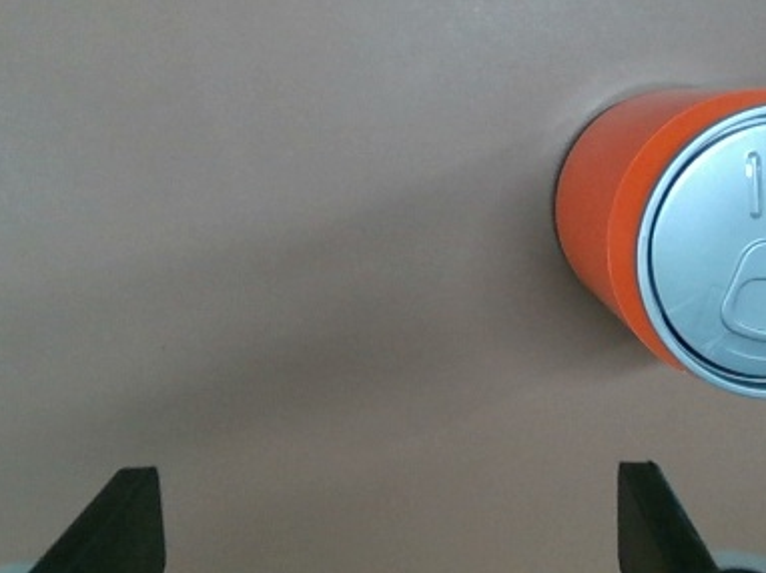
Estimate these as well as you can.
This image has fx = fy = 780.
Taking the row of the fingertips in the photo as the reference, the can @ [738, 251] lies above it.
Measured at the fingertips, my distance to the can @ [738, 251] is 0.32 m.
